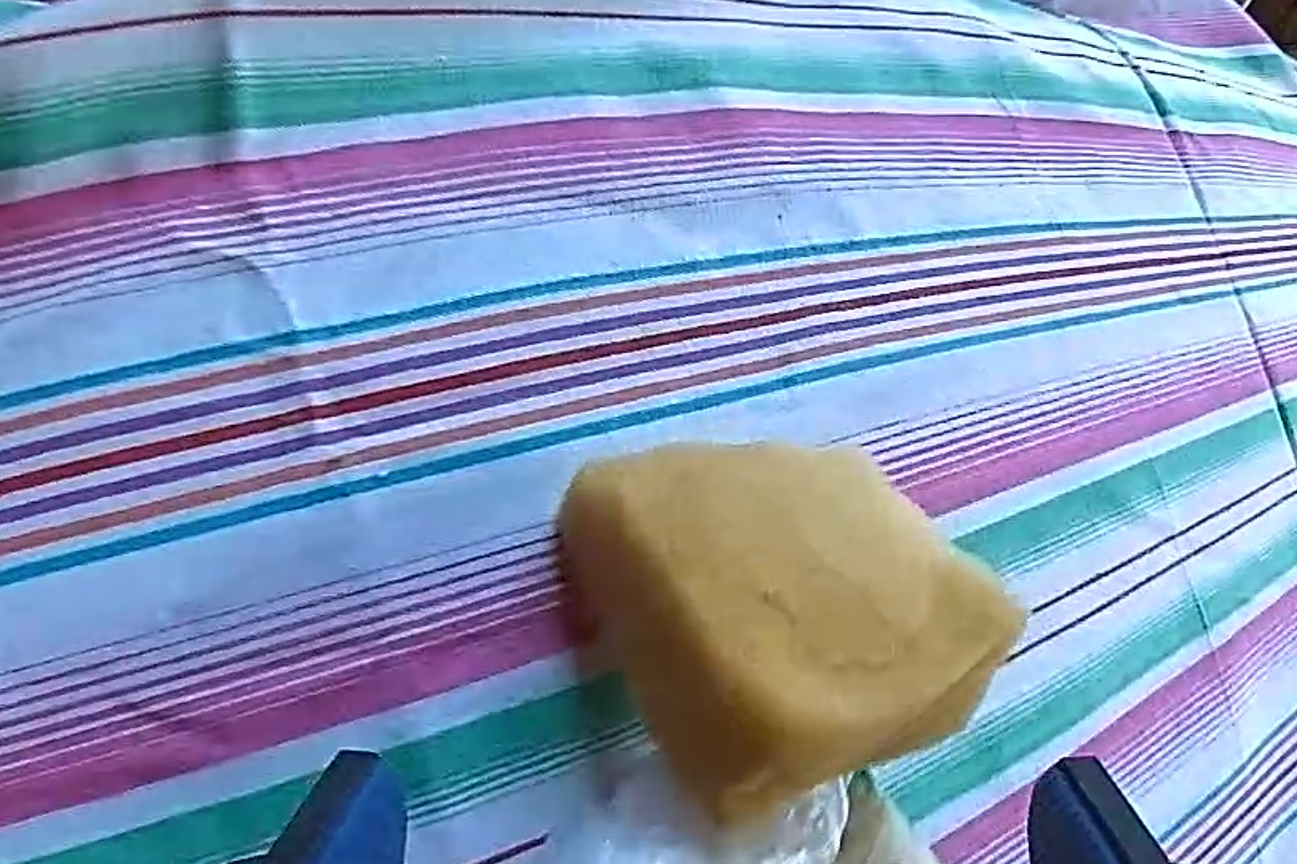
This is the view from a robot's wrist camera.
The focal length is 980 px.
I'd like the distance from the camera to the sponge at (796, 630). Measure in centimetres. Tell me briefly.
The sponge at (796, 630) is at a depth of 15.1 centimetres.

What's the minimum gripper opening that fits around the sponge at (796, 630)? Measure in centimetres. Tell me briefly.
The breadth of the sponge at (796, 630) is about 6.0 centimetres.

